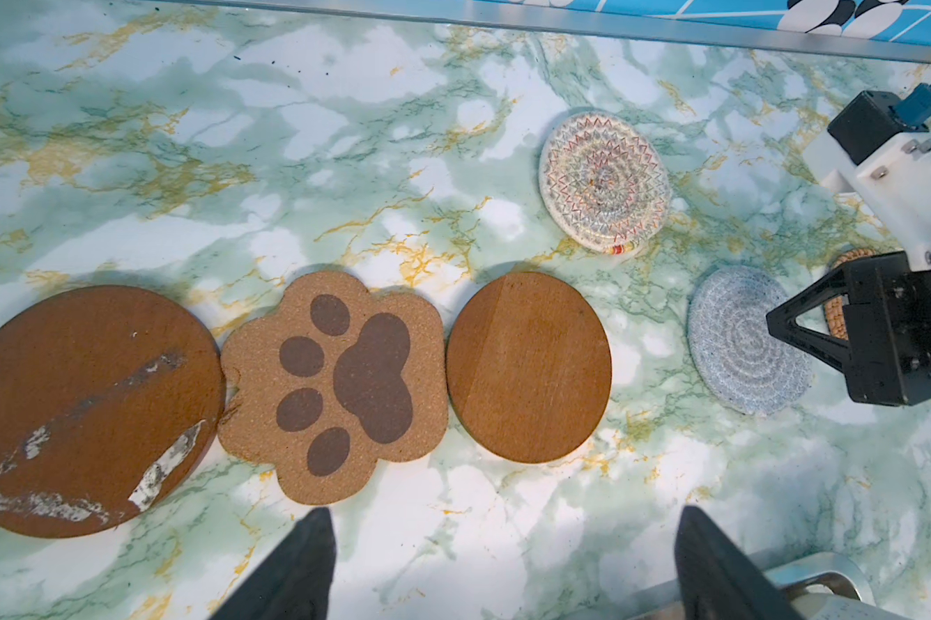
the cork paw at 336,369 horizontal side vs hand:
Left.
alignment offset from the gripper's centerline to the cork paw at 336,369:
Left: 9 cm, down: 8 cm.
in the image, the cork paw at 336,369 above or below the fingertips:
Above.
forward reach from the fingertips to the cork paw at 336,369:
15 cm.
